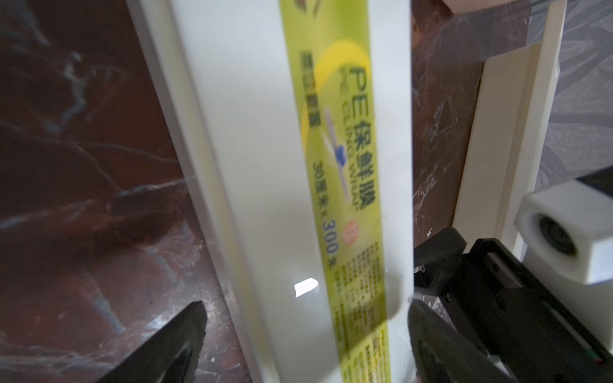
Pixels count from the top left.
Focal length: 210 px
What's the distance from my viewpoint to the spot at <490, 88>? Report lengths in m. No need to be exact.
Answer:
Depth: 0.34 m.
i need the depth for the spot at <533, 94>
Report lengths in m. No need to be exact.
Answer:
Depth: 0.25 m.
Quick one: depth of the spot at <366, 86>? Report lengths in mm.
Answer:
Looks like 67 mm.
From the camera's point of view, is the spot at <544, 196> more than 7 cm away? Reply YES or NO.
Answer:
YES
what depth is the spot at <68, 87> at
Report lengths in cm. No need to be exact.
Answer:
Its depth is about 9 cm.
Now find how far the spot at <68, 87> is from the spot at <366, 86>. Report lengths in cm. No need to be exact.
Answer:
About 13 cm.
